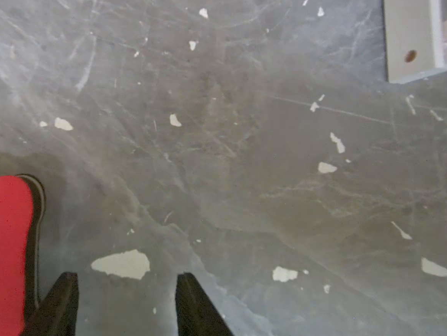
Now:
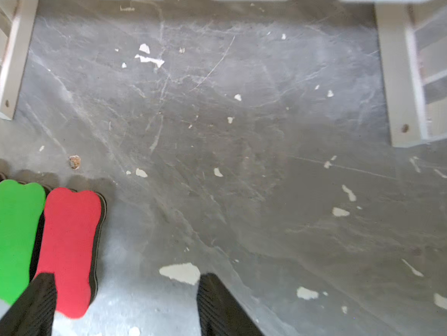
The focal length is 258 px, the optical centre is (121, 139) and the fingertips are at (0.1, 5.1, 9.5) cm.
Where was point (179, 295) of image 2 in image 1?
[119, 295]
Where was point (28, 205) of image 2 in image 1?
out of view
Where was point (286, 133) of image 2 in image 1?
[265, 64]
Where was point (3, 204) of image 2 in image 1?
out of view
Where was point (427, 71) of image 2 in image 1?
out of view
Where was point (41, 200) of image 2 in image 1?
out of view
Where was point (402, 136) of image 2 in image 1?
[404, 68]
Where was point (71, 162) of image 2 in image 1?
out of view
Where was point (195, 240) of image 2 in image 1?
[143, 217]
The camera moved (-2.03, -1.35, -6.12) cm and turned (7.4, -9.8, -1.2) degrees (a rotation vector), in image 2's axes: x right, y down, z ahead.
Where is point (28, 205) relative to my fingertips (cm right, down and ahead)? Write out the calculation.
In image 1: out of view, so can't triangulate
Depth by eye ≈ 17.0 cm
Right of the camera ≈ -6.1 cm
Down from the camera ≈ 4.0 cm
From the fingertips = (right, down, depth) - fingertips = (-6.1, 4.0, 17.0) - (0.1, 5.1, 9.5) = (-6.2, -1.1, 7.5) cm
Between the fingers? no
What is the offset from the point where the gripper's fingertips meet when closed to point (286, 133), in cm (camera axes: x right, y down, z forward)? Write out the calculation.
In image 1: (265, 64)
Lens distortion: small
With the camera's turn undone = (265, 64) rotated by (-7.4, 9.8, 1.2) degrees = (325, 96)
Disparity in x = 325 - 286 = 39 px
Pixels from centre = 325 - 121 = 204 px
Depth = (focal length · move right - pixels from centre · move ahead) / disparity = (258 · (-2.03) - 204 · (-6.12)) / 39 = (-523.74 - (-1248.48)) / 39 = 724.74 / 39 = 18.6 cm
Right of the camera = (x - centre x) · depth / focal length = (286 - 121) · 18.6 / 258 = 11.9 cm
Down from the camera = (y - centre y) · depth / focal length = (133 - 139) · 18.6 / 258 = -0.4 cm
From the fingertips = (right, down, depth) - fingertips = (11.9, -0.4, 18.6) - (0.1, 5.1, 9.5) = (11.8, -5.5, 9.1) cm
Between the fingers? no
